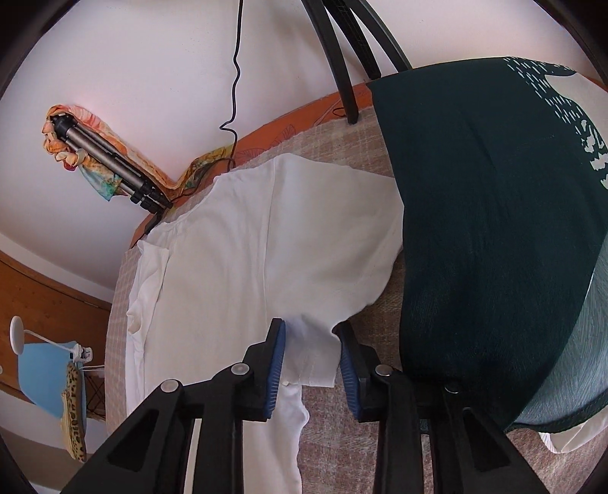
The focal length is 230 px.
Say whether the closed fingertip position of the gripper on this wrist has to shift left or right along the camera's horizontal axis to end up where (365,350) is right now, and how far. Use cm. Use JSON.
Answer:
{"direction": "right", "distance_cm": 2.3}

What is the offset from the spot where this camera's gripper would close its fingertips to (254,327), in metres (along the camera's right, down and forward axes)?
(-0.038, 0.008, 0.029)

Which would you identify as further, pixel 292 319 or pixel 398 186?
pixel 292 319

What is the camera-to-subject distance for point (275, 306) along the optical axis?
0.142 meters

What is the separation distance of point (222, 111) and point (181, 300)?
0.260 meters

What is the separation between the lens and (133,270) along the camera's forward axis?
39.6cm

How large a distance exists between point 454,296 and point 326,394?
0.089 m

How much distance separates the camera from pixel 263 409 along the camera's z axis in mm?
63

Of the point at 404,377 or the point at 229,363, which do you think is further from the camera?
the point at 229,363

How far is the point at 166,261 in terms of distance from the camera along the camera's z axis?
10.73 inches

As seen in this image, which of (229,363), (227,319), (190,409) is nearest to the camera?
(190,409)

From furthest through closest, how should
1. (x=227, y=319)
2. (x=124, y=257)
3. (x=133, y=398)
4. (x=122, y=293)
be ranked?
1. (x=124, y=257)
2. (x=122, y=293)
3. (x=133, y=398)
4. (x=227, y=319)

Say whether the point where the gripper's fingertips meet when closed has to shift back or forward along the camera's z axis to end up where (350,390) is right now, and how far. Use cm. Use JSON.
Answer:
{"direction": "back", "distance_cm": 5.3}

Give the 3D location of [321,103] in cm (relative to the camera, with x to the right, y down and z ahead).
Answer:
(1.9, -20.0, 24.2)

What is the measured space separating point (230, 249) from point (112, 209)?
0.527 metres

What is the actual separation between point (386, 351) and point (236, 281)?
0.425ft

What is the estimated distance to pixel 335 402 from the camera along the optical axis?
0.110 m

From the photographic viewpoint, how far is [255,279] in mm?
176

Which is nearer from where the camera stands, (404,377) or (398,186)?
(404,377)

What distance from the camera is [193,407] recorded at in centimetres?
6.0

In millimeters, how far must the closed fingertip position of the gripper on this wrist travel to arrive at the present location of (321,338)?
19

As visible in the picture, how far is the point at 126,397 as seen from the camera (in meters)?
0.235

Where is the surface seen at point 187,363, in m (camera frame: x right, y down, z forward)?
(-0.109, 0.091, 0.180)

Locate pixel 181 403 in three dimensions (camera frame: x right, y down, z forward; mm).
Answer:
(-41, 46, 58)

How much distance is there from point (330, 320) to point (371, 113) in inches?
7.37

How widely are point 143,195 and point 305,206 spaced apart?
37.7 cm

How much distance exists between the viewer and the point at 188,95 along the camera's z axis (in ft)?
0.754
